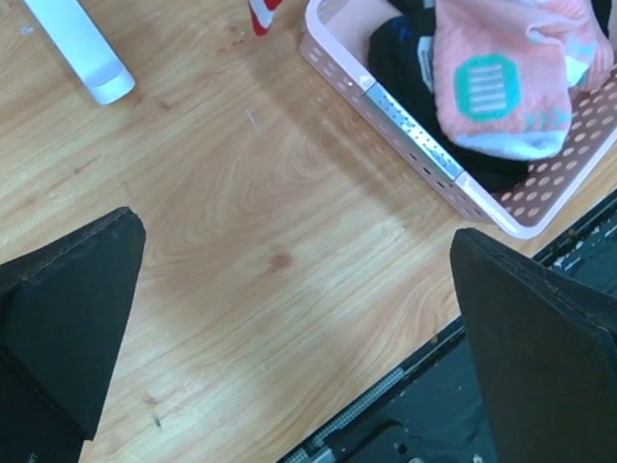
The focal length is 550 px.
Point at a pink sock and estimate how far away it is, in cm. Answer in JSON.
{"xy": [500, 64], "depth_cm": 39.4}
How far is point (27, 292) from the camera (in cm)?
9.0
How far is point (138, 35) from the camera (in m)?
0.405
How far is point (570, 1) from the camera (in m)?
0.375
